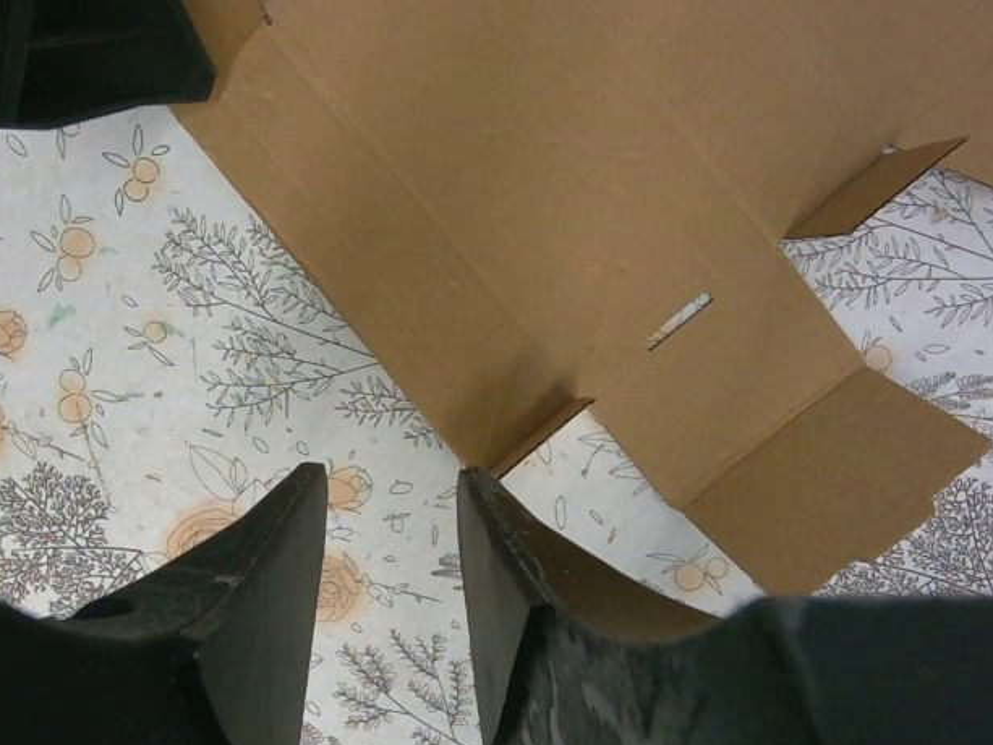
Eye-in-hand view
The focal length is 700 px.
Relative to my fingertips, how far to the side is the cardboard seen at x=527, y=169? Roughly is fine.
Something like 49 millimetres right.
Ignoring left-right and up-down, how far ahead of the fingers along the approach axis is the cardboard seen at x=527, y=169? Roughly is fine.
Around 142 millimetres forward.
